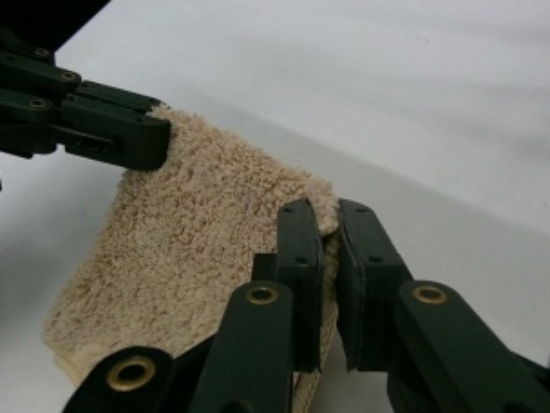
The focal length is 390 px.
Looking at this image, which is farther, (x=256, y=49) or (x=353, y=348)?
(x=256, y=49)

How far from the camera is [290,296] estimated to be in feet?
0.225

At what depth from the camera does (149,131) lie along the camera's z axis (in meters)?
0.157

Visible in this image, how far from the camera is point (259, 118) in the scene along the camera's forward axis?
0.767ft

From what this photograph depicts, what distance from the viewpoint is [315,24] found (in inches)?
10.26

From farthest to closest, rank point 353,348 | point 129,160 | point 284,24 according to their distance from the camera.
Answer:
point 284,24 → point 129,160 → point 353,348

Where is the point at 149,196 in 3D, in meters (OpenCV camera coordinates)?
(-0.054, -0.004, 0.170)

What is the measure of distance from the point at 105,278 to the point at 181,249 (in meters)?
0.044

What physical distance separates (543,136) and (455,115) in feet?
0.123

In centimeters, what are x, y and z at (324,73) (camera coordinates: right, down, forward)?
(2.9, -7.8, 23.1)

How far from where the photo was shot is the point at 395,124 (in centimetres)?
19.0

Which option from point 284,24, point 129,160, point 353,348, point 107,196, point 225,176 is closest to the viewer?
point 353,348

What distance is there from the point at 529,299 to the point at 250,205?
0.324 feet

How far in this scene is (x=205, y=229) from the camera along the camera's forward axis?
0.147 m

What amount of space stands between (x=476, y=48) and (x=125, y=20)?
0.340 metres

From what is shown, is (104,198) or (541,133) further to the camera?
(104,198)

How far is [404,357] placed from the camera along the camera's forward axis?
0.071m

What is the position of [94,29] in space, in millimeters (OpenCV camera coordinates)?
(-189, -186, 417)

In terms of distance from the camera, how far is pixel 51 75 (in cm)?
16.8

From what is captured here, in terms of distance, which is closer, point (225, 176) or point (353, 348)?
point (353, 348)

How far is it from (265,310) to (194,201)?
9.5 cm

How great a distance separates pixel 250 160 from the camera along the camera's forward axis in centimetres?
13.9

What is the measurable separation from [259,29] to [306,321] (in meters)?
0.258
